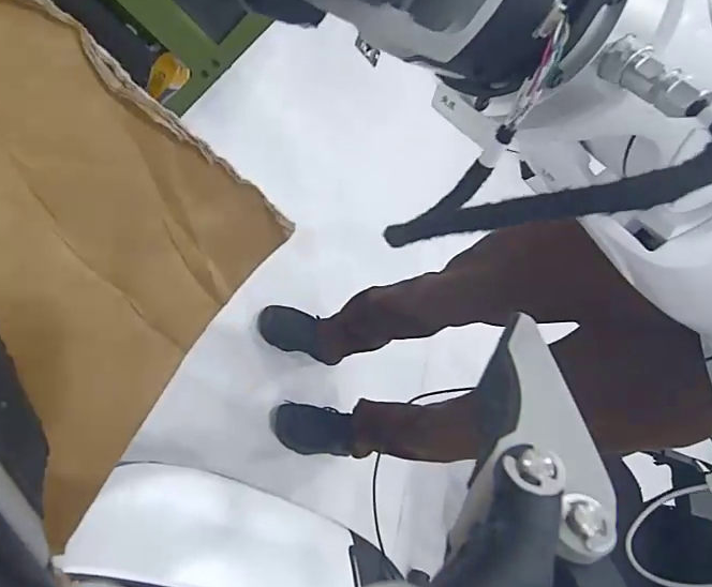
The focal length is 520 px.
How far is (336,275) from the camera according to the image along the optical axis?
4.658 feet

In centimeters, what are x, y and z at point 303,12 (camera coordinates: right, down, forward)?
(-1.2, -6.9, 12.5)

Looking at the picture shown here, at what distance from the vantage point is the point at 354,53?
1.814 m

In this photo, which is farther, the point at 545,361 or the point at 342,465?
the point at 342,465

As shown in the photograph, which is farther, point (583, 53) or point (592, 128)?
point (592, 128)

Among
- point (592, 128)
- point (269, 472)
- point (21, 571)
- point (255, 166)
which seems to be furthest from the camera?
point (255, 166)

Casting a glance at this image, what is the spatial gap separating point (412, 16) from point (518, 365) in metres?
0.088

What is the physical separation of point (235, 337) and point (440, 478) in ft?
2.382

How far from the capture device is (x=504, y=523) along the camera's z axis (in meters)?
0.080

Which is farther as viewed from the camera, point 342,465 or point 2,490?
point 342,465

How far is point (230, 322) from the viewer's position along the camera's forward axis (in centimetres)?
114.1

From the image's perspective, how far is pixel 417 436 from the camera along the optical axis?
1.028m

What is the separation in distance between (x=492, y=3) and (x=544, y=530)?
115mm

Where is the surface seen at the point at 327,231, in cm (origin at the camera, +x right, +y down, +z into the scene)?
(-7.9, -17.2, 145.5)

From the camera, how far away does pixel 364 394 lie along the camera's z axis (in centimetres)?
135.1

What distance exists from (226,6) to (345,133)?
0.936m

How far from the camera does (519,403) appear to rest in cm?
10.4

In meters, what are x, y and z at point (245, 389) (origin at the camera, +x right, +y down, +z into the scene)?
(-0.242, 0.213, 1.115)

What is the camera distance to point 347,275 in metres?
1.449

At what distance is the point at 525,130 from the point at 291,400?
3.449ft

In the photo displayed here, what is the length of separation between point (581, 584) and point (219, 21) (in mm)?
812

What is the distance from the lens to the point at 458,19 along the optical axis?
0.429 feet

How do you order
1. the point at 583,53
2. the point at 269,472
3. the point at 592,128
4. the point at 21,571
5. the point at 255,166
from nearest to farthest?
the point at 21,571 → the point at 583,53 → the point at 592,128 → the point at 269,472 → the point at 255,166
